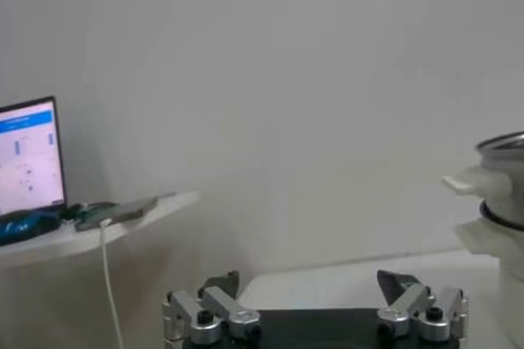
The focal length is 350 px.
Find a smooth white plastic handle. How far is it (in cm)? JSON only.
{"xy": [480, 182], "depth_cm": 32.3}
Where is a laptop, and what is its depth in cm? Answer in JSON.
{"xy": [6, 149], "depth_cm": 71.3}
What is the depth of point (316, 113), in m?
0.681
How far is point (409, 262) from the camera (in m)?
0.655
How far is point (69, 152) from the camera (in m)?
0.805
